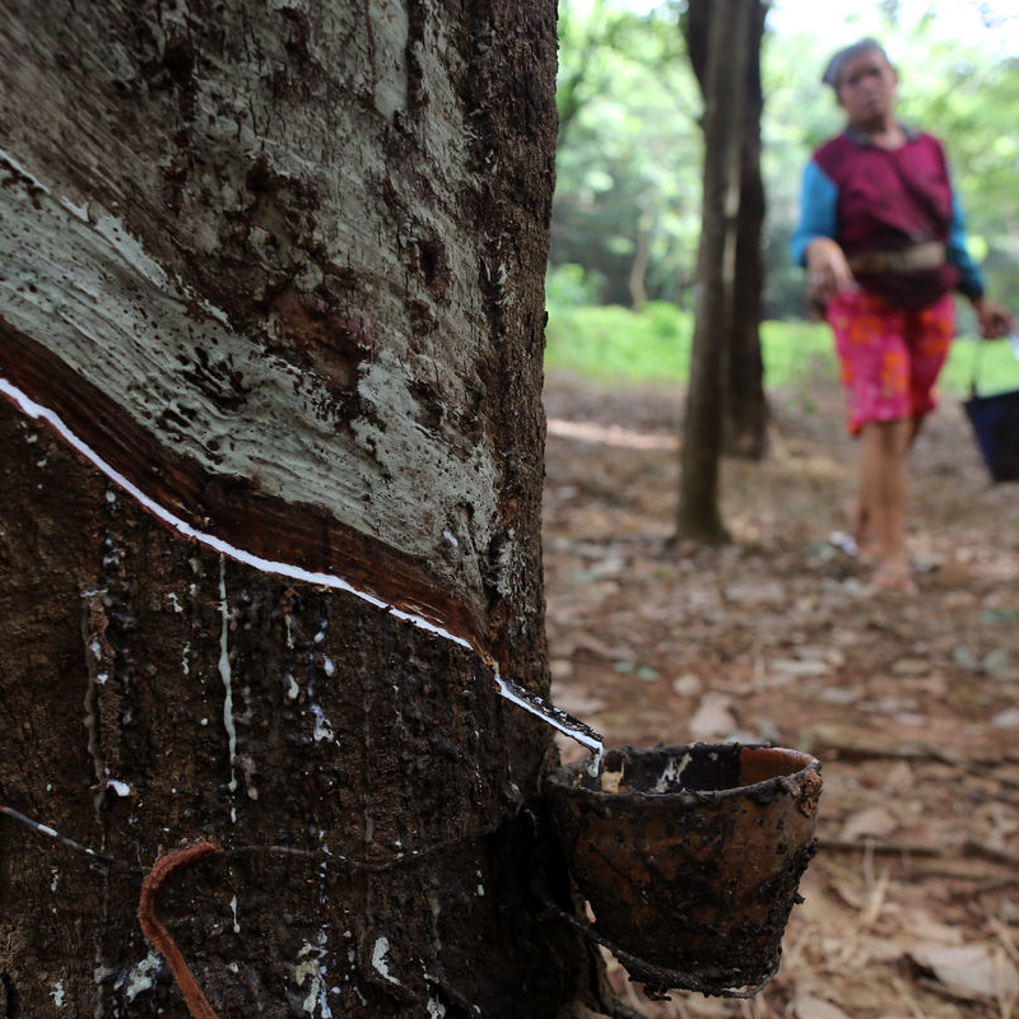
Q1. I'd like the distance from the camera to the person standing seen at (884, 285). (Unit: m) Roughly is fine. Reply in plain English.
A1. The camera sees the person standing seen at (884, 285) at a depth of 3.09 m.

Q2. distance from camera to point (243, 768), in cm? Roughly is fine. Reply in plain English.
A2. Measured from the camera, point (243, 768) is 146 cm away.

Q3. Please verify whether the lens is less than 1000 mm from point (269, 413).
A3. no

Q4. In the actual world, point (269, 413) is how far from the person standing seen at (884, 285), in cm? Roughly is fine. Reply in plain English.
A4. Point (269, 413) and the person standing seen at (884, 285) are 219 cm apart.

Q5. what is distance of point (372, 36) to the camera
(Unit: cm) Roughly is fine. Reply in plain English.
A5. Point (372, 36) lies at roughly 144 cm from the camera.

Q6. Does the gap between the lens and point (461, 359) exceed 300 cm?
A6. no

